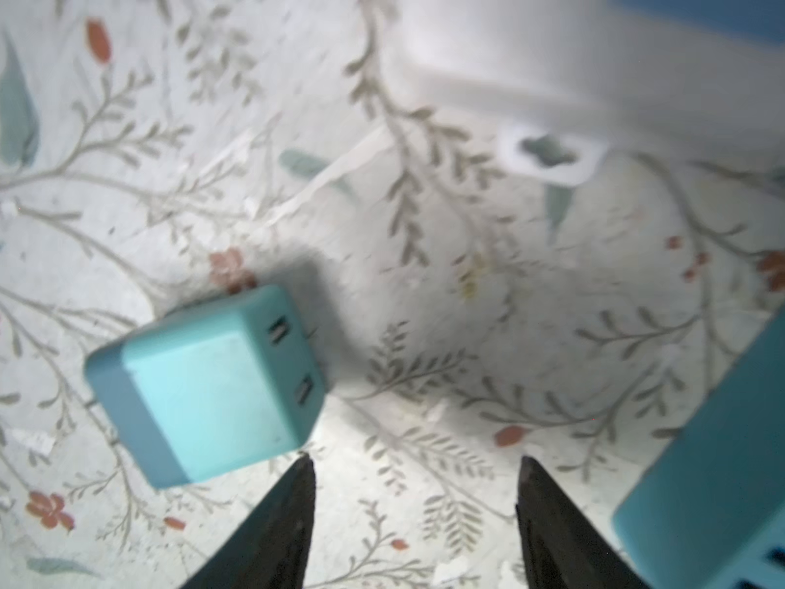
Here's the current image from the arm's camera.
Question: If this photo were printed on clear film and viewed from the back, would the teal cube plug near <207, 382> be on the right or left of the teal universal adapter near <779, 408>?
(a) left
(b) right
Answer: b

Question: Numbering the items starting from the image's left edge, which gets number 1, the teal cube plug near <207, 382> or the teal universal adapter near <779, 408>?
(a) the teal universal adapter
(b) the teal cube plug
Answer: b

